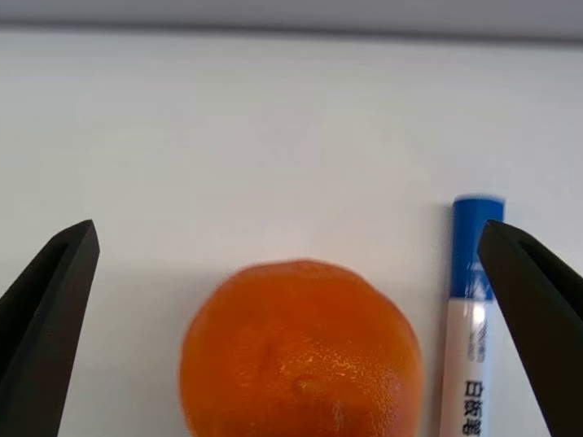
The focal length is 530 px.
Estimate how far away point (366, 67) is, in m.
0.223
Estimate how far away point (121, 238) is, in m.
0.223
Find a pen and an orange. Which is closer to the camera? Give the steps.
Pen: pixel (466, 365), depth: about 18.9 cm
Orange: pixel (300, 386), depth: about 13.7 cm
Compare the depths: 13.7 < 18.9
Answer: orange
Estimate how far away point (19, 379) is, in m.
0.078
